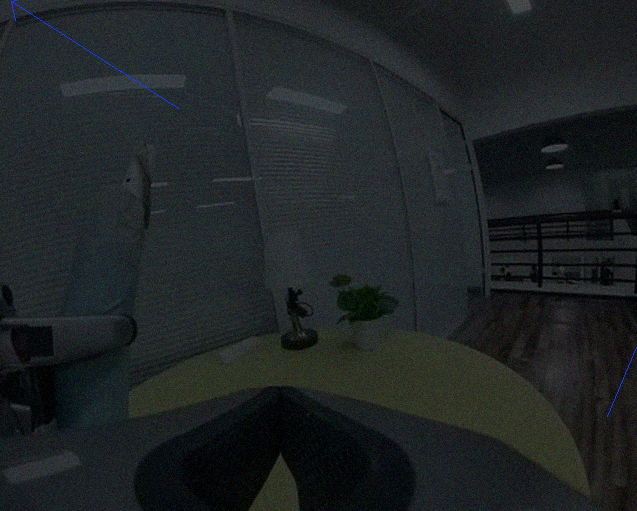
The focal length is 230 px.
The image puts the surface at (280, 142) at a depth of 40 inches.
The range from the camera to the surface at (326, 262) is 46 inches.
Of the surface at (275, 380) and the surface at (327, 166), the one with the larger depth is the surface at (327, 166).
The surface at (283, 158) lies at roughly 40 inches from the camera.
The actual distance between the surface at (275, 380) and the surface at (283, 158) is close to 36 inches.
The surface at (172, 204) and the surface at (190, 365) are 23 inches apart.
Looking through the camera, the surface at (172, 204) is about 29 inches away.
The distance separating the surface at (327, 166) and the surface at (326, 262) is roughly 20 inches.
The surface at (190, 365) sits 26 inches from the camera.
